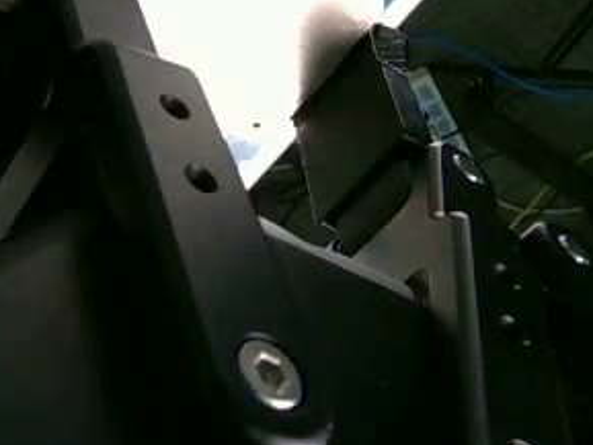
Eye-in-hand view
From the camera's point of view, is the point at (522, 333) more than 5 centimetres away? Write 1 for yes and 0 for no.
1
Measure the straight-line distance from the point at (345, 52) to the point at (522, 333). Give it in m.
0.071 metres
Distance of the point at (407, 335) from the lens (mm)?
99 millimetres
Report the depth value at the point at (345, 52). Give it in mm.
153 millimetres
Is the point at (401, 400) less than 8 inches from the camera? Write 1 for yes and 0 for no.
1
